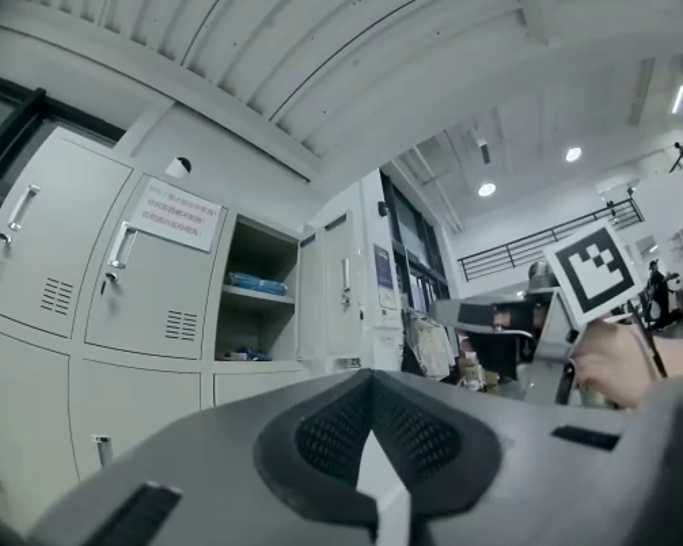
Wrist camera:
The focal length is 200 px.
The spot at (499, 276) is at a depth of 191.8 inches.
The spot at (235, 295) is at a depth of 23.9 inches.
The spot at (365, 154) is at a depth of 51.3 inches.
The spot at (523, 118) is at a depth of 103.2 inches.
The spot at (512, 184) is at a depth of 166.3 inches.
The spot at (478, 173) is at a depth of 165.0 inches.
